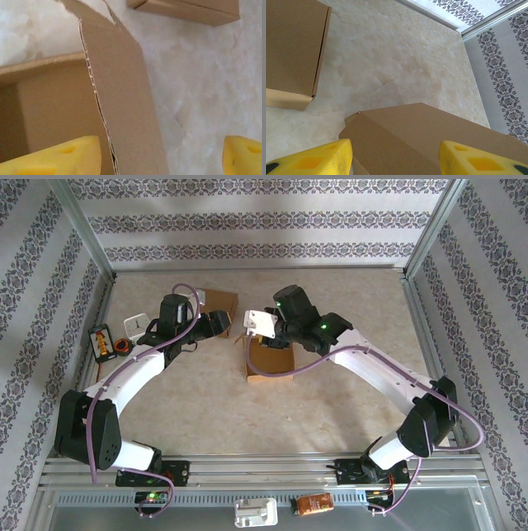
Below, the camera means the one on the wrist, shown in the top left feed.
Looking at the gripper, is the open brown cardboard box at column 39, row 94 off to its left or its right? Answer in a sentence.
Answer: I'd say left.
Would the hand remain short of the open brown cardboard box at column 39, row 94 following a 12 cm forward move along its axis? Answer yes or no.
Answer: yes
